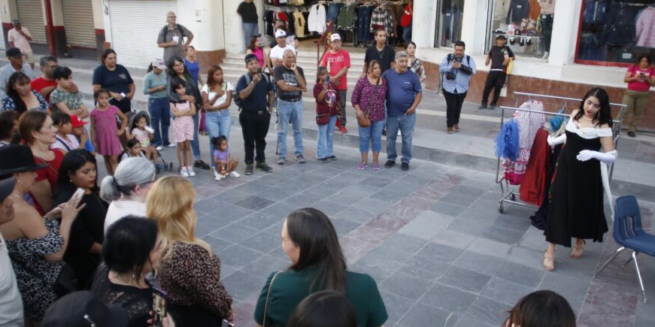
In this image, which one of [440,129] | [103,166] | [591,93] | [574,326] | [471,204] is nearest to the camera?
[574,326]

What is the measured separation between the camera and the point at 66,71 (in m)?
7.13

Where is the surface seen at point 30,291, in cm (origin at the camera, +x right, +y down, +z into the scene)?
(-173, 74, 325)

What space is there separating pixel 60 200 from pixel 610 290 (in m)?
4.82

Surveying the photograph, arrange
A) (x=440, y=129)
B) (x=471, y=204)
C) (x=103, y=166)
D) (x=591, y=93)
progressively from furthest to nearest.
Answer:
(x=440, y=129), (x=103, y=166), (x=471, y=204), (x=591, y=93)

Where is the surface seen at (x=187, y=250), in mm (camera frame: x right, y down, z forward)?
(-729, 456, 2902)

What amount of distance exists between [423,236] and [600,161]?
80.4 inches

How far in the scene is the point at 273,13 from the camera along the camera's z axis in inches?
692

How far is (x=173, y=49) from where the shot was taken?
12.5 meters

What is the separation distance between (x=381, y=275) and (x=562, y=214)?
1899mm

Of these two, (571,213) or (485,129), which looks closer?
(571,213)

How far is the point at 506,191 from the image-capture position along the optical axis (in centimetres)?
785

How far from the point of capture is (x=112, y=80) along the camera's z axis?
8210mm

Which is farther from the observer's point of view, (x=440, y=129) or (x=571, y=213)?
(x=440, y=129)

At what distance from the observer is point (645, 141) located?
32.5 feet

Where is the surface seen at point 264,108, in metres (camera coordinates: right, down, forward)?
(-0.92, -0.80, 8.12)

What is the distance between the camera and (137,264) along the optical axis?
2506 millimetres

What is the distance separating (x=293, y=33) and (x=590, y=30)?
9.47 meters

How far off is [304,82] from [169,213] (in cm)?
571

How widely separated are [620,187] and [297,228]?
6790 millimetres

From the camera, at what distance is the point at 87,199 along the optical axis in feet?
12.5

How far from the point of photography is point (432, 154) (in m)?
9.29
